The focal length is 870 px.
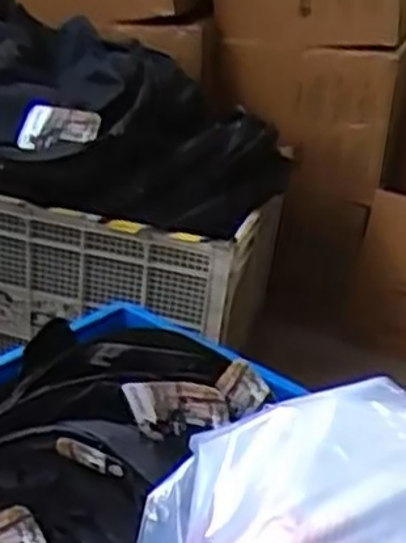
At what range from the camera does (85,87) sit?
5.661 feet

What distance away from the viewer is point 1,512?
1321 millimetres

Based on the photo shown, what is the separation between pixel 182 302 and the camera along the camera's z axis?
6.615 ft

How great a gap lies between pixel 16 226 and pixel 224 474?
86.4 centimetres

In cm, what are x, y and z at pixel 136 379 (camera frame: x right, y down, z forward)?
(-10.2, 16.7, 133.9)

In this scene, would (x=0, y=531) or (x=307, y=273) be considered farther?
(x=307, y=273)

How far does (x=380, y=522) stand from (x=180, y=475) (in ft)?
1.207

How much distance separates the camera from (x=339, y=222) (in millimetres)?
2442

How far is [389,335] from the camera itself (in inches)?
105.57

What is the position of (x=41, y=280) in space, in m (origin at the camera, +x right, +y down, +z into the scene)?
(-0.360, 0.020, 1.940)

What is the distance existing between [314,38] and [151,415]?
906 mm

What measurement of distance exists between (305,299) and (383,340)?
302 mm

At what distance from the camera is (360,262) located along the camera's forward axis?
2.547 meters

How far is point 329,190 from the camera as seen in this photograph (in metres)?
2.359

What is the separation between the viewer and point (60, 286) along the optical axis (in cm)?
195.5

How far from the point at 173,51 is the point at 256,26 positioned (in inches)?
8.05

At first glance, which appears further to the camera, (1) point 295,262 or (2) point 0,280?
(1) point 295,262

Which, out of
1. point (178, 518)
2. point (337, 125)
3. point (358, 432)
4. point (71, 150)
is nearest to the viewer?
point (358, 432)

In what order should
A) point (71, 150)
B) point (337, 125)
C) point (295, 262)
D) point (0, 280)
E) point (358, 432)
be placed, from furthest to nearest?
point (295, 262)
point (337, 125)
point (0, 280)
point (71, 150)
point (358, 432)

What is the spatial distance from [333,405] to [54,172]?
2.695 feet

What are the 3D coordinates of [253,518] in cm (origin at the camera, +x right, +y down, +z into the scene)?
(6.2, 29.9, 103.0)

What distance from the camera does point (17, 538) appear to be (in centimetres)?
130.8

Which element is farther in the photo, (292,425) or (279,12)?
(279,12)
